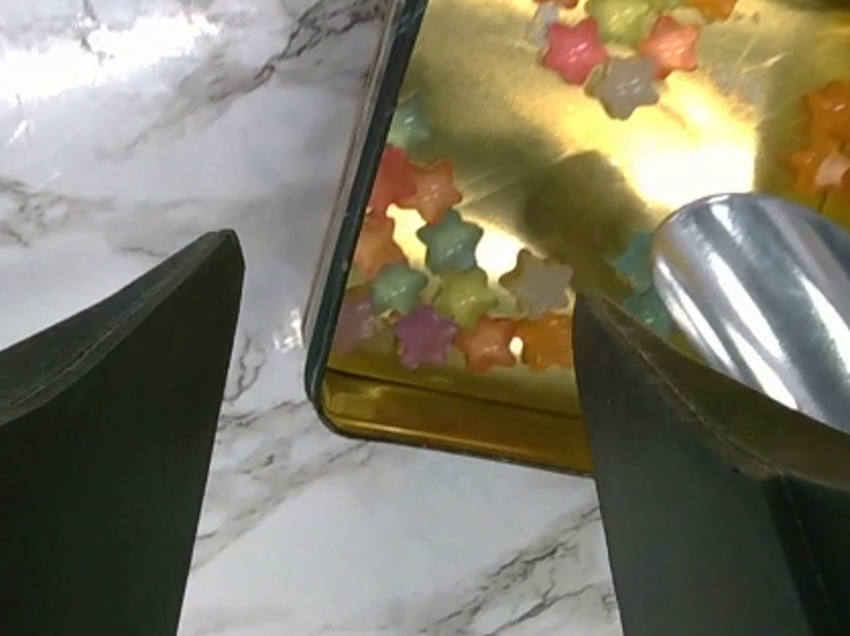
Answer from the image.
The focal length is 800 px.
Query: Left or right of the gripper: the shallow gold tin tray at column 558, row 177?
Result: right
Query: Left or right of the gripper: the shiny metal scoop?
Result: right
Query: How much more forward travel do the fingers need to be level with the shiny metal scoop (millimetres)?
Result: 37
